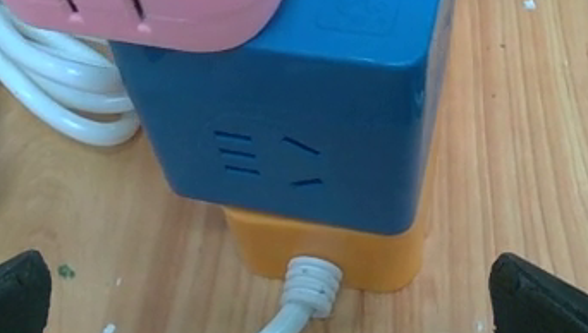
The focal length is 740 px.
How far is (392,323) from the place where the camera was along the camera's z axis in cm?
18.8

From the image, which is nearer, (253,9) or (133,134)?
(253,9)

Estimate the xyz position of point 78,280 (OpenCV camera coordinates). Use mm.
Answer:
(-62, 33, 210)

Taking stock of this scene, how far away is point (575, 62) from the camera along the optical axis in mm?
224

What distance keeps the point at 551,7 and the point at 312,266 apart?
4.73 inches

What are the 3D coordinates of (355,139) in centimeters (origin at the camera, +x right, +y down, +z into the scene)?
(1.1, -0.5, 13.6)

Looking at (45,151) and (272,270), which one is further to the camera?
(45,151)

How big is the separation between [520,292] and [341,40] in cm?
5.4

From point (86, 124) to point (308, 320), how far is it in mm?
90

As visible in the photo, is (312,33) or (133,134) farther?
(133,134)

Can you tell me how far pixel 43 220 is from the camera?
0.735 feet

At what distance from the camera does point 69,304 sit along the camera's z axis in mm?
206

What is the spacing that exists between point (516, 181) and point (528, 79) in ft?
0.12

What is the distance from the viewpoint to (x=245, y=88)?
13.2 cm

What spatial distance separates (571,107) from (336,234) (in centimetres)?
8.9

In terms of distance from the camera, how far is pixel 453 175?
0.21 metres

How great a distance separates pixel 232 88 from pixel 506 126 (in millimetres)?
109

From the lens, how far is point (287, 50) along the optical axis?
0.399ft

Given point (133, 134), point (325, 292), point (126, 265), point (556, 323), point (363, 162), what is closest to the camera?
point (556, 323)

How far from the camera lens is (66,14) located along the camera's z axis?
123 millimetres

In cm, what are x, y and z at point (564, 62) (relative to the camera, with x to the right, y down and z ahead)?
(8.1, -3.1, 22.5)

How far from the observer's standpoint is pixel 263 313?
0.20 metres

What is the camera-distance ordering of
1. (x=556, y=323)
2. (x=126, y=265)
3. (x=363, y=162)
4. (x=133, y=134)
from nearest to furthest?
1. (x=556, y=323)
2. (x=363, y=162)
3. (x=126, y=265)
4. (x=133, y=134)
